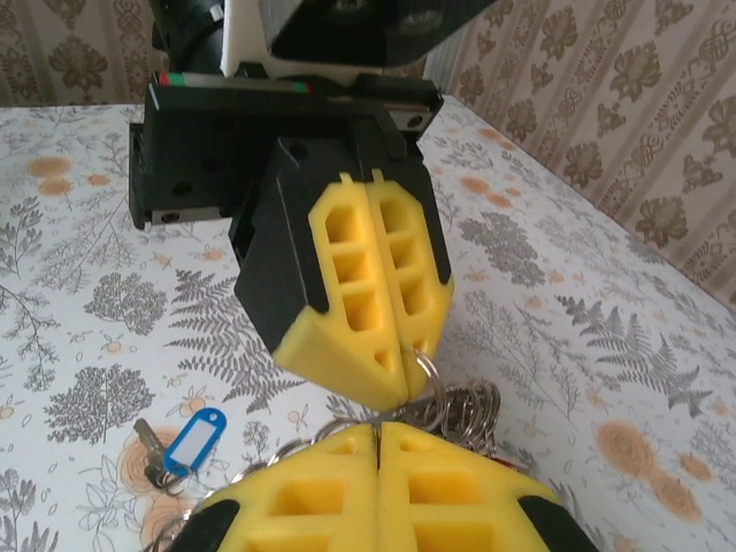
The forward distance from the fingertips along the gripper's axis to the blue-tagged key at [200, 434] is 15.2 centimetres.
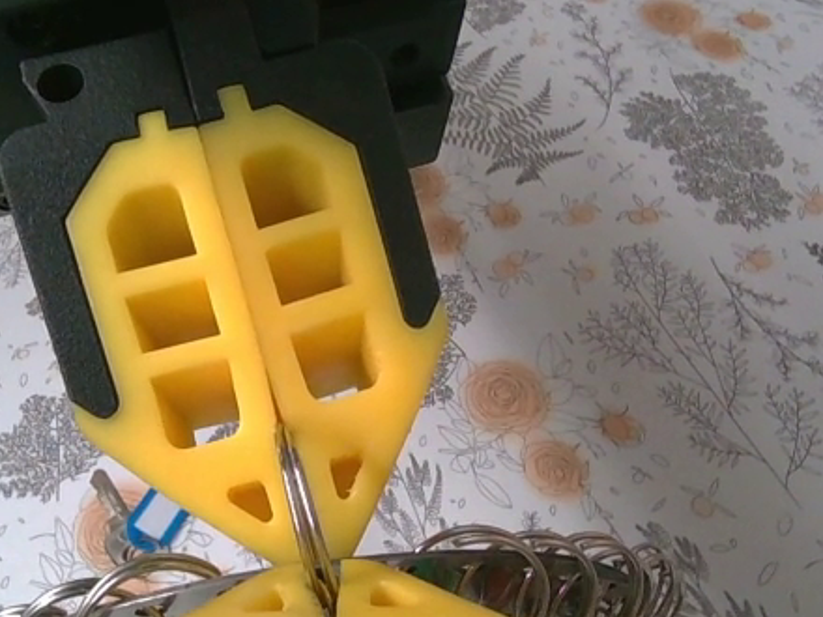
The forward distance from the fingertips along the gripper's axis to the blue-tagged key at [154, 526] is 19.4 centimetres.
